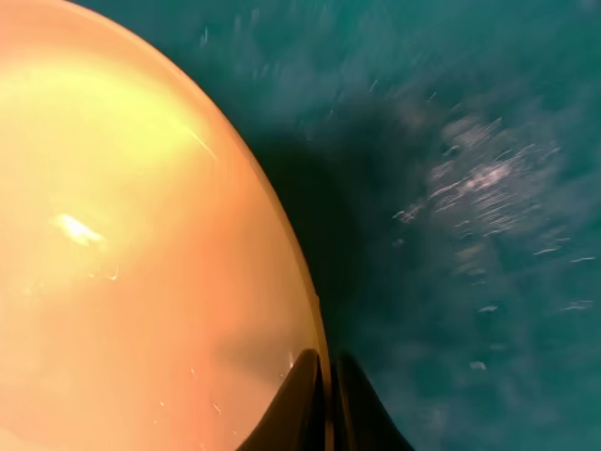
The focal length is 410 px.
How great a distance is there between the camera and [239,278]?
110mm

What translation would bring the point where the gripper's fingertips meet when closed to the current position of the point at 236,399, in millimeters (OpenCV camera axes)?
(-23, 13, 17)

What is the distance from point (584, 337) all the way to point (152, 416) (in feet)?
0.41

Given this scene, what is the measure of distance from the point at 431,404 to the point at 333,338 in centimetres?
3.4

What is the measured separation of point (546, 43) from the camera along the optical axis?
10.2 centimetres

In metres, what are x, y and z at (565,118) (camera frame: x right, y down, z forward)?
(0.070, -0.028, 0.103)

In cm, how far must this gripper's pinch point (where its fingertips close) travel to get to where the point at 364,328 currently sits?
2.8

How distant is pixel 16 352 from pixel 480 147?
6.13 inches

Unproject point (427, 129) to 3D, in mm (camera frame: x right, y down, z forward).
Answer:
(35, -27, 111)

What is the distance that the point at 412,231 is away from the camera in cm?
11.4

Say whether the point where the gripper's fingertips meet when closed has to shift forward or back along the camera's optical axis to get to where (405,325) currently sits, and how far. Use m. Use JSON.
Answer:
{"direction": "forward", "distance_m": 0.022}

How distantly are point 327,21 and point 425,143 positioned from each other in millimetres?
44

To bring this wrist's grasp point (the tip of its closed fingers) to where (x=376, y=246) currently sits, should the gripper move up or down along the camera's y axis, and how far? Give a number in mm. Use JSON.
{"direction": "up", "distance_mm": 28}

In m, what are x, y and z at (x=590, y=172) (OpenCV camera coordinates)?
(0.077, -0.014, 0.103)

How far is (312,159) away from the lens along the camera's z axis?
0.12 metres

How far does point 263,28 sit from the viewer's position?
118mm

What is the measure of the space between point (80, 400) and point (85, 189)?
0.07 m

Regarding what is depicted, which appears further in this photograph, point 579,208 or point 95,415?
point 95,415

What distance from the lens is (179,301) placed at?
116mm

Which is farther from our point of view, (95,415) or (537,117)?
(95,415)

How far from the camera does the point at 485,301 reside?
4.38 inches

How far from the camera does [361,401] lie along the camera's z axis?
67 mm

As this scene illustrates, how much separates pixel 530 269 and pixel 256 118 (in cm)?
8.9

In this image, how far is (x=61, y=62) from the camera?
121 millimetres
